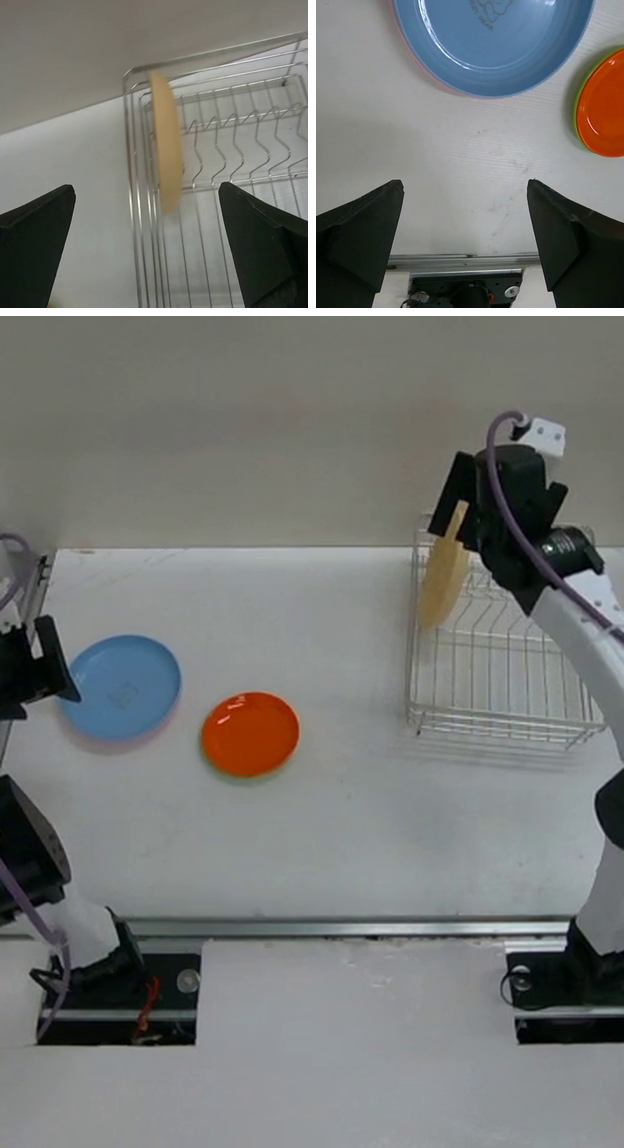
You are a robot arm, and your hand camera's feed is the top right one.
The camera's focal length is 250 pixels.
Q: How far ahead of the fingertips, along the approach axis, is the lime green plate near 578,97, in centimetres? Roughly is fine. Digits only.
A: 18
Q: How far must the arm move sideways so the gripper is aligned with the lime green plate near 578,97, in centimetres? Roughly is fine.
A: right by 14
